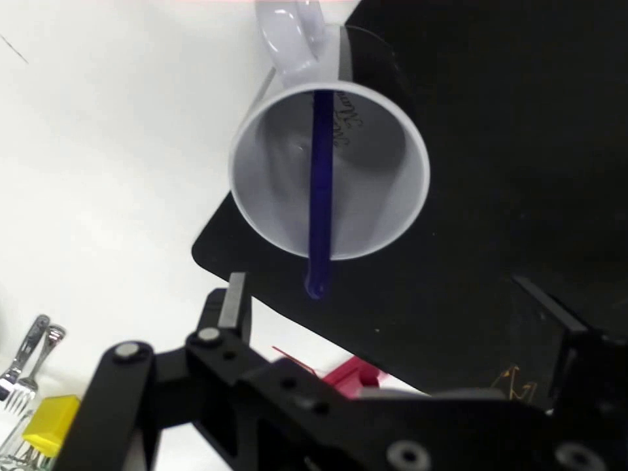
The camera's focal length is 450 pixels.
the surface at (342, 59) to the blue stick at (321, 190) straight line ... 59 mm.
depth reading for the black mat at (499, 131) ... 281 mm.
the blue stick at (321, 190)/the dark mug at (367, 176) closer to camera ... The blue stick.
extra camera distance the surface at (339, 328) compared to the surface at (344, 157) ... 111 mm.
